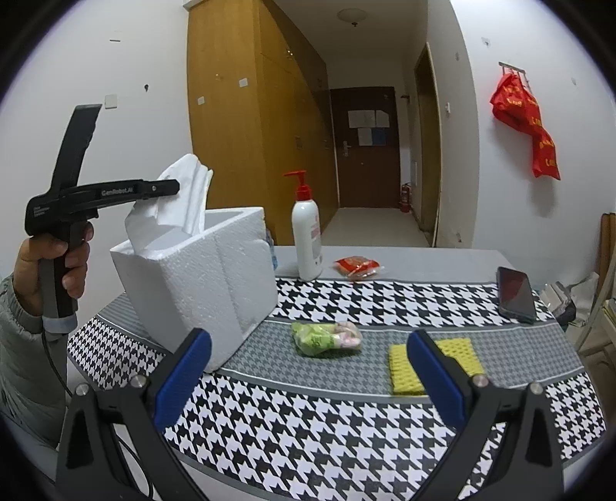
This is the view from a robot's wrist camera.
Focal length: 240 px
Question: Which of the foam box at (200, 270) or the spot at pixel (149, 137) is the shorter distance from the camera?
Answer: The foam box at (200, 270) is nearer the lens.

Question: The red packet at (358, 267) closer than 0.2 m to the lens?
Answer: No.

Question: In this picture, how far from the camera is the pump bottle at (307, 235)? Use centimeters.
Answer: Approximately 40.5 cm.

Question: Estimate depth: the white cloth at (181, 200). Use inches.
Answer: It's 9.6 in away.

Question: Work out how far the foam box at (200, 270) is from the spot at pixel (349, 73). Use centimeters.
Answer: I get 406.1 cm.

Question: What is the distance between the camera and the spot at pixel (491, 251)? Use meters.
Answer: The camera is 0.461 m from the spot at pixel (491, 251).

